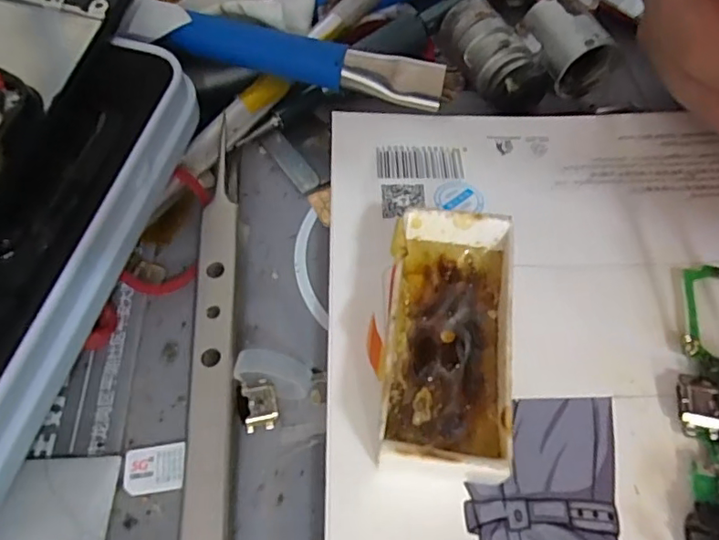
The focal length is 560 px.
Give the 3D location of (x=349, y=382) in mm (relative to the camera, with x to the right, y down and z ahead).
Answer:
(-2, 22, 108)

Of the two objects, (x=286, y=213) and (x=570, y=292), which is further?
(x=286, y=213)

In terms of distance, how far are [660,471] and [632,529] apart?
0.012 meters

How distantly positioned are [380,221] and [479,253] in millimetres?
28

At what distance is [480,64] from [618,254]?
0.067 metres

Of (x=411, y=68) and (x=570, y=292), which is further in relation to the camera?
(x=411, y=68)

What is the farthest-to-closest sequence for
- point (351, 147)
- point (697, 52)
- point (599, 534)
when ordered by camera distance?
point (351, 147)
point (697, 52)
point (599, 534)

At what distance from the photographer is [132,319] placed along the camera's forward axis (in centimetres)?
13.1

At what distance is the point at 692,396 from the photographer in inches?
4.01

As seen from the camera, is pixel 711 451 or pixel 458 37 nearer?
pixel 711 451

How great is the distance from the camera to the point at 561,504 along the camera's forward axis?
96 millimetres

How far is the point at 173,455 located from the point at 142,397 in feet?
0.053

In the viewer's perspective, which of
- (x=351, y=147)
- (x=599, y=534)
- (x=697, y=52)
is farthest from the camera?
(x=351, y=147)

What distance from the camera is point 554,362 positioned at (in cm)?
11.1

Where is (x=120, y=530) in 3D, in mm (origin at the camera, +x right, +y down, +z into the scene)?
(-46, 50, 107)

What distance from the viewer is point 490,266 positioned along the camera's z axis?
0.108 metres

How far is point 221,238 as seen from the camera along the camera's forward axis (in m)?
0.128

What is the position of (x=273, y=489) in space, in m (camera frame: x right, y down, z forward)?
(-0.017, 0.043, 0.109)

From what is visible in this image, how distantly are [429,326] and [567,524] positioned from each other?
4.1cm

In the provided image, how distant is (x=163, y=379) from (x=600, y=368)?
0.303 feet

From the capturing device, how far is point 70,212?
0.113 meters

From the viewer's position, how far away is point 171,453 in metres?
0.113

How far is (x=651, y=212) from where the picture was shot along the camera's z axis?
131 mm
